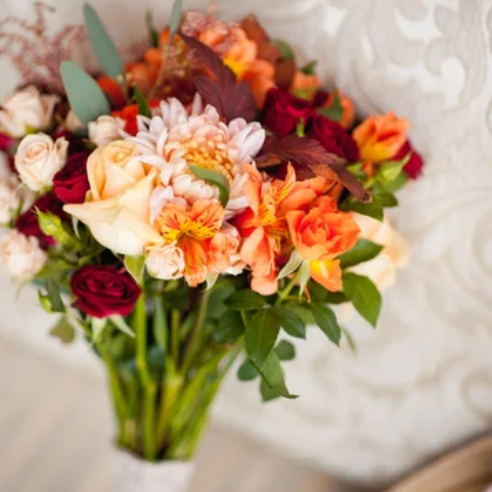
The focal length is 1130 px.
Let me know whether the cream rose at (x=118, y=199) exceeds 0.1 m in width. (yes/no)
no
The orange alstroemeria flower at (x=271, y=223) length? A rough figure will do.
close to 0.07 m
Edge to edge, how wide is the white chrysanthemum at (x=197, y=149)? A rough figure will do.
Something like 0.06 m.
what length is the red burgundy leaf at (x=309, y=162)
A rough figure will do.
0.06 m.
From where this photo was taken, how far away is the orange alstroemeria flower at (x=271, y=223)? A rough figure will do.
Roughly 0.60 m from the viewpoint.
